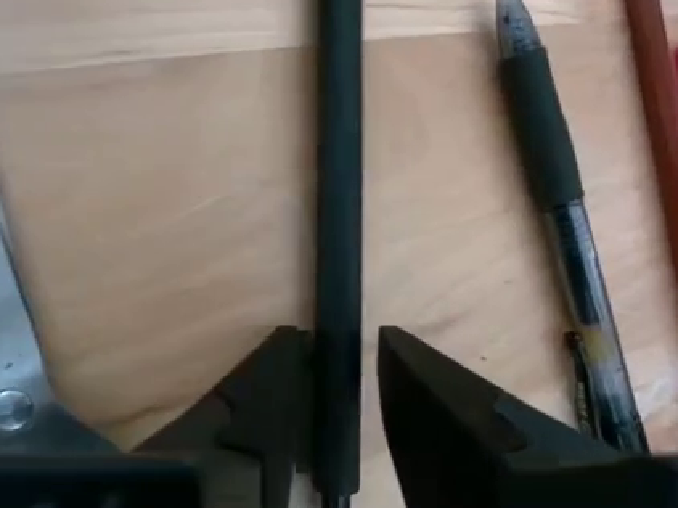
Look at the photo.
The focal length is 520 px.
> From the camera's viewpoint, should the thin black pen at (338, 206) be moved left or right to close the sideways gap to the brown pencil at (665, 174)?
Right
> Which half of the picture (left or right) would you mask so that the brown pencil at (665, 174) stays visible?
Left
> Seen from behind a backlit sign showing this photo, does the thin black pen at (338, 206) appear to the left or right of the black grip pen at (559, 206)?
Right
